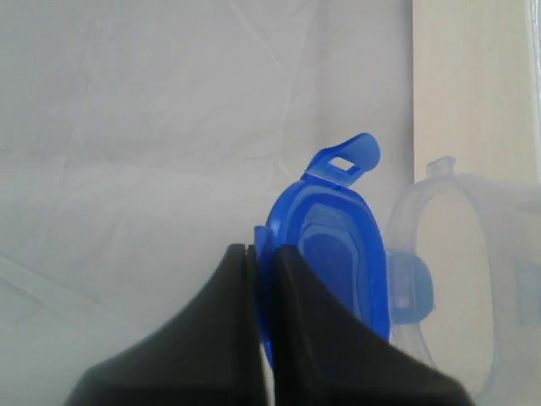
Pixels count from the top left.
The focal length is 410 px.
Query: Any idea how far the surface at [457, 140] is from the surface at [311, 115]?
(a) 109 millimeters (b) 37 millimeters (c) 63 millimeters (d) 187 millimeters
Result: d
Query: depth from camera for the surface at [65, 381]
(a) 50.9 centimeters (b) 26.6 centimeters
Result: a
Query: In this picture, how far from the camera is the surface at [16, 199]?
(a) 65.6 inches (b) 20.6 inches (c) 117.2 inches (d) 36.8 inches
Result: b
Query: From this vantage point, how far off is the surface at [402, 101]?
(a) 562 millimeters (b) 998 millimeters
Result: a
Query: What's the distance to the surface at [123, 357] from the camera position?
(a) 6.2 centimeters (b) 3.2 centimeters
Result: a
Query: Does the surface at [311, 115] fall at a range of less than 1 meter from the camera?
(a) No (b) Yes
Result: b
